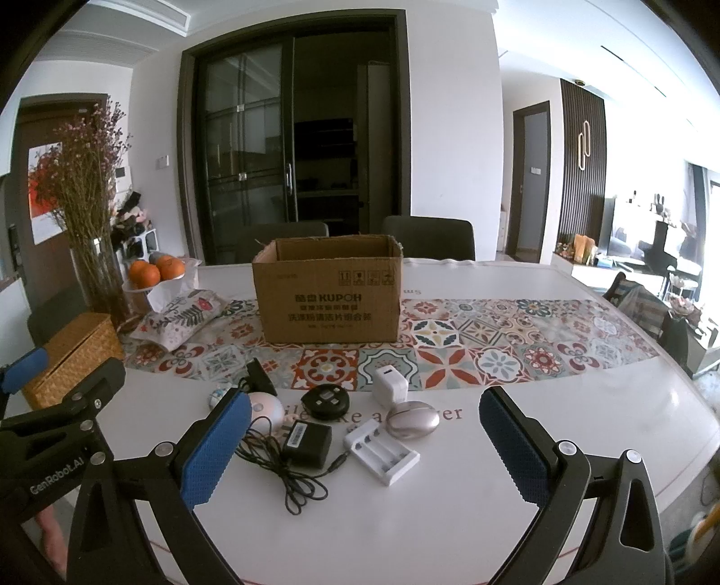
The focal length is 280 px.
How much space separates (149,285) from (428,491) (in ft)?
2.365

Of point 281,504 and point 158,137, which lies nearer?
point 281,504

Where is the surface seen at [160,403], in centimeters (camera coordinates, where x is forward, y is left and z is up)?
(32.0, 30.9, -14.2)

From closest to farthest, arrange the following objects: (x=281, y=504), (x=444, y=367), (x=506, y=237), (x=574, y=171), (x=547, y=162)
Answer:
(x=281, y=504), (x=444, y=367), (x=574, y=171), (x=547, y=162), (x=506, y=237)

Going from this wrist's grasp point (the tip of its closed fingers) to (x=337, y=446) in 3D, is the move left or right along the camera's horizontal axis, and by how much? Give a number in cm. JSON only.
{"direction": "left", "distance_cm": 3.2}

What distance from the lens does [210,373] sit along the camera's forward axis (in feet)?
1.287

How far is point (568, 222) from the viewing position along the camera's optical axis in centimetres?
221.4

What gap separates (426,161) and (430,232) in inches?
28.26

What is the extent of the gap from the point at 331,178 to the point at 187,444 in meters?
1.888

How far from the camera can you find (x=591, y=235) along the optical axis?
223.3 centimetres

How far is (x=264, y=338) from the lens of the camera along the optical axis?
1.590ft

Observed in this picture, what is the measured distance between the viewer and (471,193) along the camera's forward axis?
59.66 inches

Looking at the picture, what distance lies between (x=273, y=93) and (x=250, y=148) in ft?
1.357

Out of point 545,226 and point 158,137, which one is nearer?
point 158,137

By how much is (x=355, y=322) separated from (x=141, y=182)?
219.7cm

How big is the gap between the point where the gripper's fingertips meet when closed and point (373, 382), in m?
0.224

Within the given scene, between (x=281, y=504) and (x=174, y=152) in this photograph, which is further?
(x=174, y=152)

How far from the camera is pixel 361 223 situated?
1.855 m

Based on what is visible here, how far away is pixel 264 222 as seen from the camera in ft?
5.728

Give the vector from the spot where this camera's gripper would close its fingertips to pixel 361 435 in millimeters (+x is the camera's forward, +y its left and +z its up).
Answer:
(154, 4, -102)

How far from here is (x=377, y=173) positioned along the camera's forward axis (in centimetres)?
168.3

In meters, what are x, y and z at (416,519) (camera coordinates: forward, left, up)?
(0.204, -0.049, -0.197)

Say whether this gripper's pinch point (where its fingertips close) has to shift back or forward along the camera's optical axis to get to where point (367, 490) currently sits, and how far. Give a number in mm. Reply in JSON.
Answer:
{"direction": "forward", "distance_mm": 107}

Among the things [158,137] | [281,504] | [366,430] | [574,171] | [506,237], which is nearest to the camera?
[281,504]

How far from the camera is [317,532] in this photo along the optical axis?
192 mm

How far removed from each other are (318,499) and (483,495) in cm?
16.6

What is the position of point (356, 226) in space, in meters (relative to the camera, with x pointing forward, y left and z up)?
(1.867, 0.056, 0.580)
